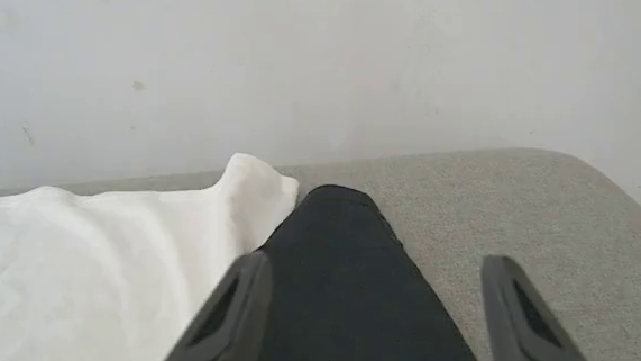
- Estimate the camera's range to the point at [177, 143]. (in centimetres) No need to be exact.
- Seen from the camera, the point at [177, 143] lies at a depth of 63 centimetres.
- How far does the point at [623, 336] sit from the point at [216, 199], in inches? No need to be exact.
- The segment joining the point at [216, 199] and the point at [623, 336] has a length of 11 inches.
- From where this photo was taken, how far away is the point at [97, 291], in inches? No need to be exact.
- Seen from the camera, the point at [97, 291] lies at a depth of 14 inches.
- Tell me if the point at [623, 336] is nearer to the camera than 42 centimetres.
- yep
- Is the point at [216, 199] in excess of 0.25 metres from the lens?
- yep
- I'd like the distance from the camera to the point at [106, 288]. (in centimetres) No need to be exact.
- The camera is separated from the point at [106, 288] by 35 centimetres.
